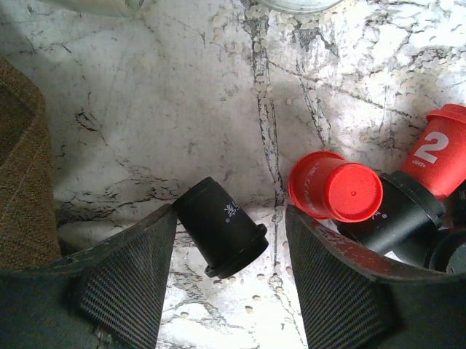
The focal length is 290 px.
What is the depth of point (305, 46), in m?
0.15
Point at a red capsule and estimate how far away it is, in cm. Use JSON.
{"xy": [338, 193], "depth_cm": 11.8}
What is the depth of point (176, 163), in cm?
15.0
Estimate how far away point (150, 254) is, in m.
0.11
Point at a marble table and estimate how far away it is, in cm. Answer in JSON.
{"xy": [145, 109], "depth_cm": 14.6}
